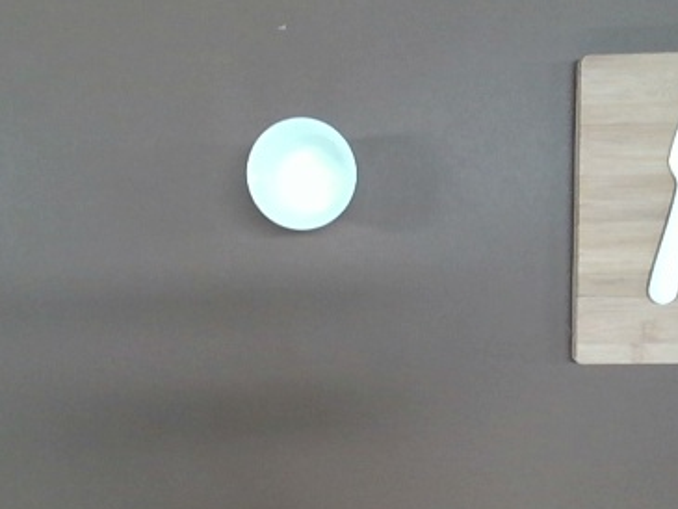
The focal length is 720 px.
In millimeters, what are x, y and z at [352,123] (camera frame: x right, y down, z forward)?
(11, -103, 584)

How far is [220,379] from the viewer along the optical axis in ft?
1.989

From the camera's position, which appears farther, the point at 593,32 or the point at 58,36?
the point at 58,36

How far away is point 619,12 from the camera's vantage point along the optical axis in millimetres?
558

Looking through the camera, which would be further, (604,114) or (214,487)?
(214,487)

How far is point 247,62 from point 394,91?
0.389 ft

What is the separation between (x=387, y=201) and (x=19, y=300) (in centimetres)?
32.2

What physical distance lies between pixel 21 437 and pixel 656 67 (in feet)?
1.979

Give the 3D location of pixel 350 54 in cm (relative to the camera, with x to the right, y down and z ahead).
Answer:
(1.0, -15.5, 58.1)

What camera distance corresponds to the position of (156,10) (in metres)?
0.595

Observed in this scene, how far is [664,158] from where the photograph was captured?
545mm

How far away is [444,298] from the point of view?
58.4cm

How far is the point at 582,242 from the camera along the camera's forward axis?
55.6 centimetres

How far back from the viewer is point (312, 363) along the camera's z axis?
1.960ft

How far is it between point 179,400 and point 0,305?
171mm

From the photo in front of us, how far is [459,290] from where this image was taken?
58.2 centimetres

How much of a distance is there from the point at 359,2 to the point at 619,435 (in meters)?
0.407

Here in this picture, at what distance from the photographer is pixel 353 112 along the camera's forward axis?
58.3cm

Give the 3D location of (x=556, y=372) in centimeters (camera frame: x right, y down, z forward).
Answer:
(17.9, 9.7, 57.7)

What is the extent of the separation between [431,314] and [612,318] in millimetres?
143

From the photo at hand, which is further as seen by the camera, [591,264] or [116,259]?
[116,259]
